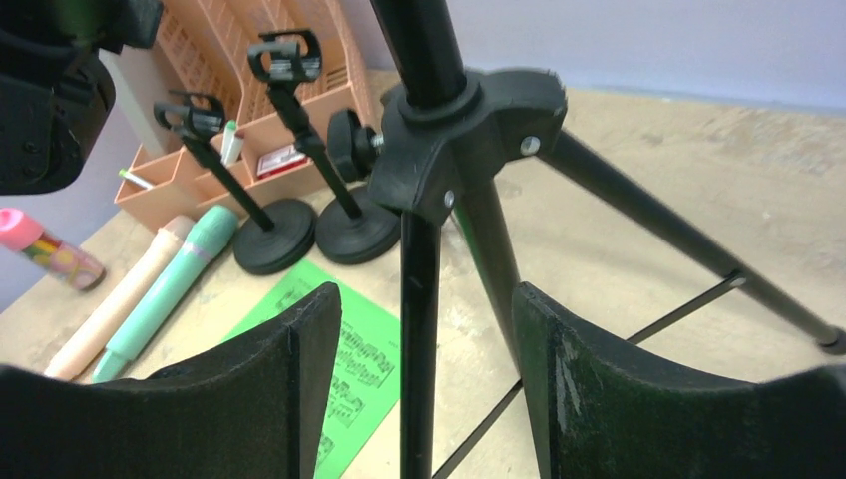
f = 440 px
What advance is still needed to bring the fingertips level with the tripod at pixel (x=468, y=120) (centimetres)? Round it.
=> 3 centimetres
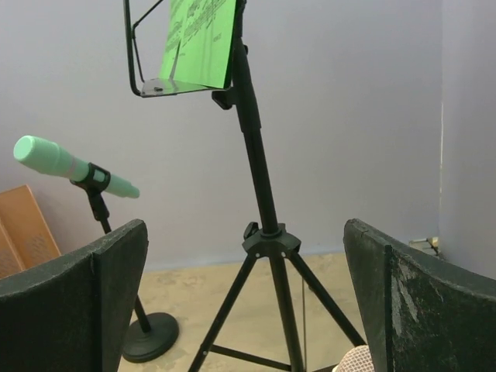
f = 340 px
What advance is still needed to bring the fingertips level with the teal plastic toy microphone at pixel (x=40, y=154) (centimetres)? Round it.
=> 22 centimetres
